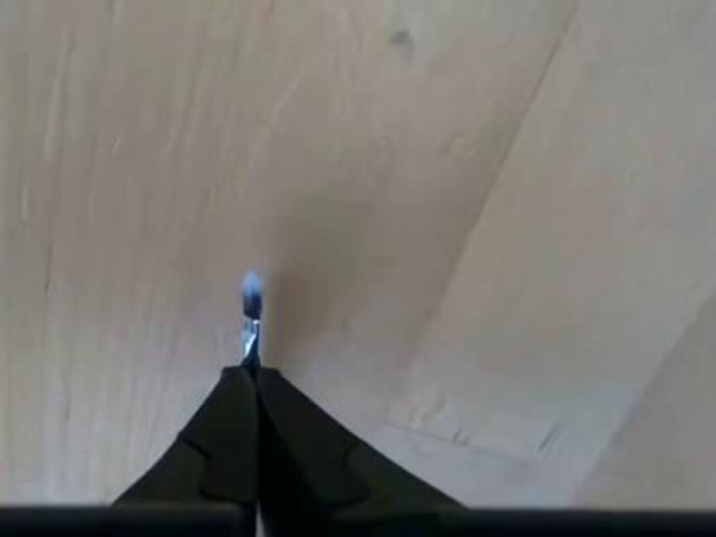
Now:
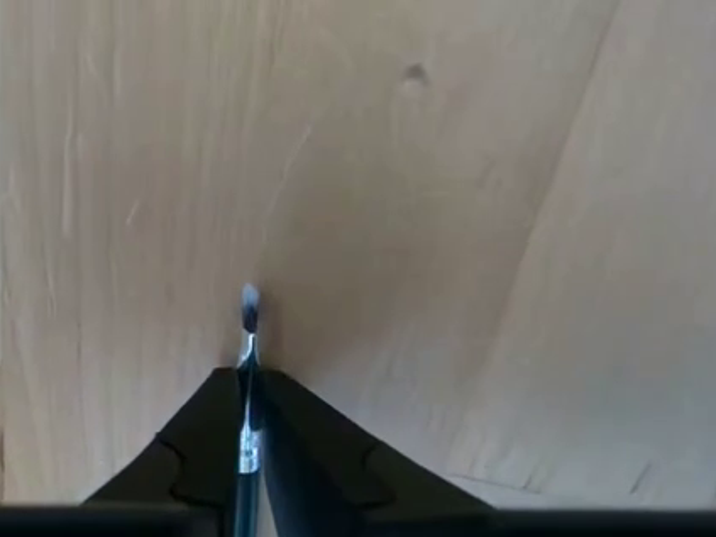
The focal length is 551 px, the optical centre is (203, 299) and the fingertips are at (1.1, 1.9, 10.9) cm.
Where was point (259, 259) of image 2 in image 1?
[237, 206]
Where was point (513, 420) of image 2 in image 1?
[448, 379]
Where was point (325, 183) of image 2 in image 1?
[309, 136]
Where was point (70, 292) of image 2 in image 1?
[48, 224]
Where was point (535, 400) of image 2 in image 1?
[471, 361]
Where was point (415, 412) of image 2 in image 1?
[362, 367]
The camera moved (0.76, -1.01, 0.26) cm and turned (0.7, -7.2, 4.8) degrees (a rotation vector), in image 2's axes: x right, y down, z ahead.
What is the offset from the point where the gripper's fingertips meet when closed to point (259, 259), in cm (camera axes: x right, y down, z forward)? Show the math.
Match in image 1: (237, 206)
Lens distortion: small
Without the rotation = (237, 206) rotated by (-0.7, 7.2, -4.8) degrees = (299, 206)
Parallax in y = 206 - 259 = -53 px
Pixels from centre = 206 - 299 = -93 px
Depth = (focal length * move down - pixels from centre * move ahead) / parallax = (551 * (-1.01) - (-93) * 0.26) / (-53) = (-556.51 - (-24.18)) / (-53) = -532.33 / (-53) = 10.0 cm
Right of the camera = (x - centre x) * depth / focal length = (259 - 203) * 10.0 / 551 = 1.0 cm
Down from the camera = (y - centre y) * depth / focal length = (259 - 299) * 10.0 / 551 = -0.7 cm
From the fingertips = (right, down, depth) - fingertips = (1.0, -0.7, 10.0) - (1.1, 1.9, 10.9) = (-0.1, -2.6, -0.9) cm
If I closed now, would that point be between the fingertips? no
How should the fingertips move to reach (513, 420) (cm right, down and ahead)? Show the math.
Match in image 1: (448, 379)
Lens distortion: small
Without the rotation = (448, 379) rotated by (-0.7, 7.2, -4.8) degrees = (544, 366)
Parallax in y = 366 - 420 = -54 px
Pixels from centre = 366 - 299 = 67 px
Depth = (focal length * move down - pixels from centre * move ahead) / parallax = (551 * (-1.01) - 67 * 0.26) / (-54) = (-556.51 - 17.42) / (-54) = -573.93 / (-54) = 10.6 cm
Right of the camera = (x - centre x) * depth / focal length = (513 - 203) * 10.6 / 551 = 6.0 cm
Down from the camera = (y - centre y) * depth / focal length = (420 - 299) * 10.6 / 551 = 2.3 cm
From the fingertips = (right, down, depth) - fingertips = (6.0, 2.3, 10.6) - (1.1, 1.9, 10.9) = (4.9, 0.4, -0.3) cm
If I closed now, would that point be between the fingertips? maybe
